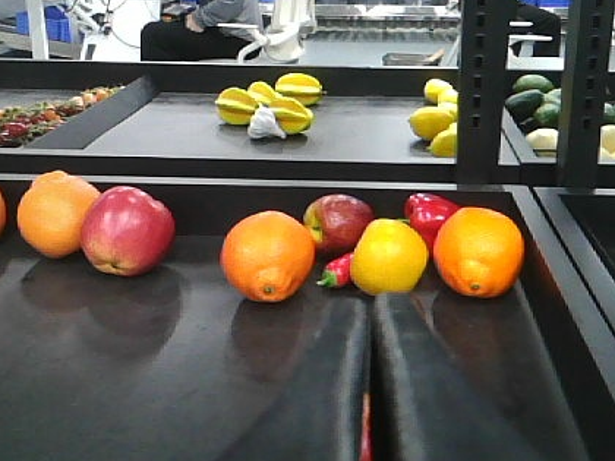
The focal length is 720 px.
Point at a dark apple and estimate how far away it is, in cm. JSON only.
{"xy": [128, 230], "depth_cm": 74.7}
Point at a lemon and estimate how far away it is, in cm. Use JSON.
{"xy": [391, 253], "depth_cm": 70.1}
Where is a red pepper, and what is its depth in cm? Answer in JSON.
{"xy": [426, 210], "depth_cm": 82.2}
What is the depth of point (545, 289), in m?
0.67
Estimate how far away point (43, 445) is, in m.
0.52
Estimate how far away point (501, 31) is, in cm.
85.6
